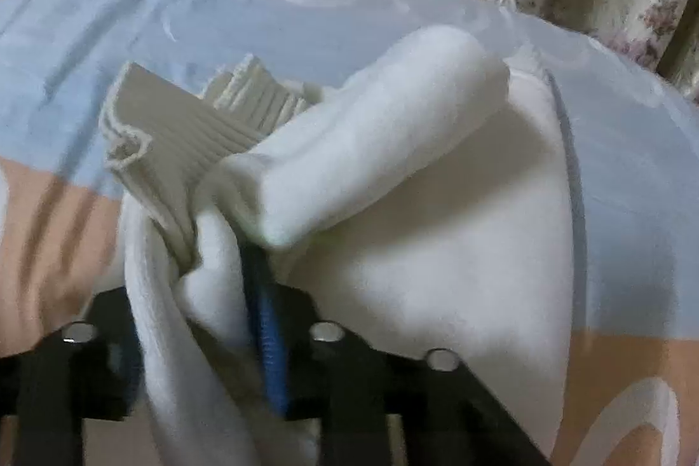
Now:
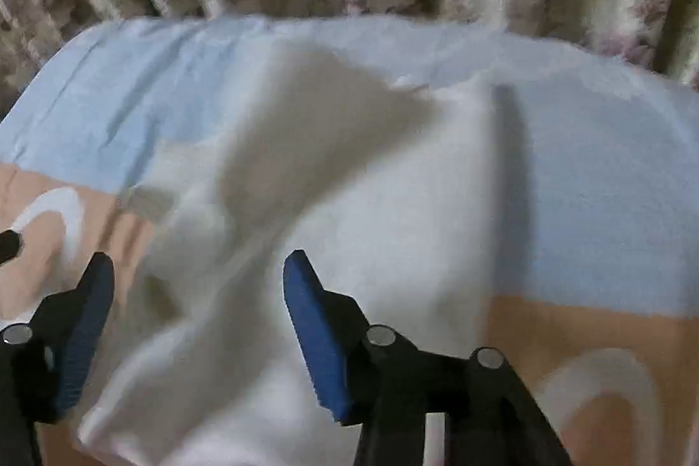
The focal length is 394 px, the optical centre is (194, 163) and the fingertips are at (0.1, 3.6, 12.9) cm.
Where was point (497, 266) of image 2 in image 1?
[573, 289]
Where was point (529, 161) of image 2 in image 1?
[574, 162]
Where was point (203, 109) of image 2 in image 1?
[171, 65]
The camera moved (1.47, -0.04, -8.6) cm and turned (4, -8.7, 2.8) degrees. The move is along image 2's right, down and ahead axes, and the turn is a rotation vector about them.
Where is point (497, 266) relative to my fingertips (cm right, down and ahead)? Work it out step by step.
Same point in image 1: (573, 289)
Lens distortion: too large to triangulate
Depth ≈ 17.5 cm
Right of the camera ≈ 18.0 cm
Down from the camera ≈ 6.1 cm
Offset = (right, down, depth) - fingertips = (18.0, 6.1, 17.5) - (0.1, 3.6, 12.9) = (17.9, 2.5, 4.6) cm
Between the fingers? no
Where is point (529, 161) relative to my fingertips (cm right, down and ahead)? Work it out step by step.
Same point in image 1: (574, 162)
Lens distortion: too large to triangulate
Depth ≈ 19.7 cm
Right of the camera ≈ 23.0 cm
Down from the camera ≈ -0.1 cm
Offset = (right, down, depth) - fingertips = (23.0, -0.1, 19.7) - (0.1, 3.6, 12.9) = (22.9, -3.7, 6.8) cm
Between the fingers? no
